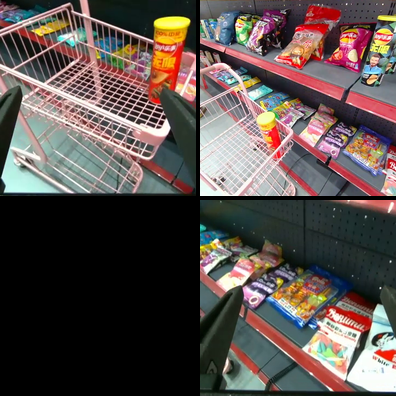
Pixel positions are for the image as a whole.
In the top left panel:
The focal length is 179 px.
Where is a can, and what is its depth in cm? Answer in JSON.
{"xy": [167, 57], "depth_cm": 39.5}
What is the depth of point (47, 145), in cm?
107.4
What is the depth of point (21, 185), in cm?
90.0
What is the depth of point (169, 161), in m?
0.910
